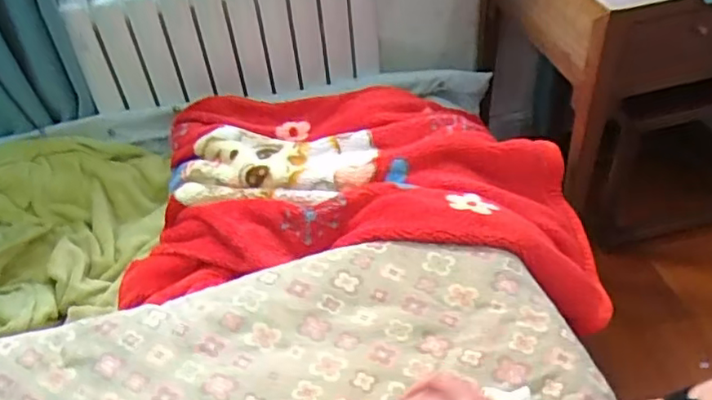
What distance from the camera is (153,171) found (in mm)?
1324

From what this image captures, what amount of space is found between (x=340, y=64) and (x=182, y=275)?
0.650 meters

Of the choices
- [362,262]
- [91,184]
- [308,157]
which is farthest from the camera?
[91,184]

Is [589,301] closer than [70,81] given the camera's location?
Yes

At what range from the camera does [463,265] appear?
0.955m

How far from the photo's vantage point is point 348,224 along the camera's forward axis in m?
1.062

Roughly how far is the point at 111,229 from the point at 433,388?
0.952 metres

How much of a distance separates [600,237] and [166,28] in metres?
1.132

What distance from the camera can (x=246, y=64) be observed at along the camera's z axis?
1.354 metres

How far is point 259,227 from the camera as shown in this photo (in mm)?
1069

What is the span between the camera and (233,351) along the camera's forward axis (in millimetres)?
866

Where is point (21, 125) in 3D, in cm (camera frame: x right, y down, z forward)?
(-71.7, -16.0, 130.7)

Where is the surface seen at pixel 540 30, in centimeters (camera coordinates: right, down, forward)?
(37.2, -34.2, 123.0)

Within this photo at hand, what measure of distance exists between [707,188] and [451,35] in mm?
734

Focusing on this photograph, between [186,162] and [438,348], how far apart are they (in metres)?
0.639

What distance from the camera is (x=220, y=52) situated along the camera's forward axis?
4.333 feet

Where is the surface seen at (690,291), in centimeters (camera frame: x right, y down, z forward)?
(77.4, 21.3, 141.1)

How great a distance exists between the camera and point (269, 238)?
106.9 cm

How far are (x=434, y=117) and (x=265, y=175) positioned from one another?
379mm

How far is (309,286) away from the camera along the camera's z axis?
924 mm

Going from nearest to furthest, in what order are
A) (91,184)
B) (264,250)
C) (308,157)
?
(264,250), (308,157), (91,184)

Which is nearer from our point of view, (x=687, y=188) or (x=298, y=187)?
(x=298, y=187)
